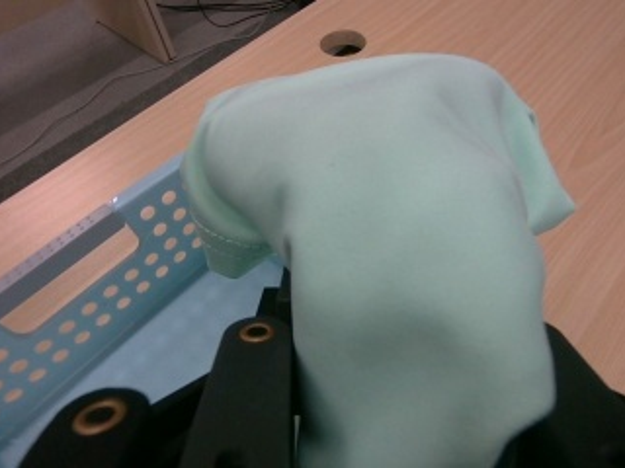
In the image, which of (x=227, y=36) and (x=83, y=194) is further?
(x=227, y=36)

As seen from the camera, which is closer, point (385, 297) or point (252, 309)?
point (385, 297)

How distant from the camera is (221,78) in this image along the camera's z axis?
0.433 metres

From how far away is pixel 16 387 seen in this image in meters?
0.245

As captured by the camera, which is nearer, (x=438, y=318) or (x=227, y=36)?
(x=438, y=318)

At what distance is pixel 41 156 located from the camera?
4.551 feet

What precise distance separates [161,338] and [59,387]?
6.4 centimetres

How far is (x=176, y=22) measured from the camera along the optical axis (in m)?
1.764

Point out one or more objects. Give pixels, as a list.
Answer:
- slot handle (65, 279)

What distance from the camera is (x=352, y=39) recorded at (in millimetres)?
450

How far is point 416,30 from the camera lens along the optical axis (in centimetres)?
44.7

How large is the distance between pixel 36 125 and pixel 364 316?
68.56 inches

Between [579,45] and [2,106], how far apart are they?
1.815 meters

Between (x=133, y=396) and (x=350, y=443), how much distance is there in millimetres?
35

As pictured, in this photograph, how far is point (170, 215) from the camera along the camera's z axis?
0.871ft

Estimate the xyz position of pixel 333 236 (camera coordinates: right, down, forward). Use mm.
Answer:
(4, 0, 72)

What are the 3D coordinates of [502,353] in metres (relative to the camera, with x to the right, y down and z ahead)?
(0.027, 0.017, 0.059)

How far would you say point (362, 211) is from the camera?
70 millimetres
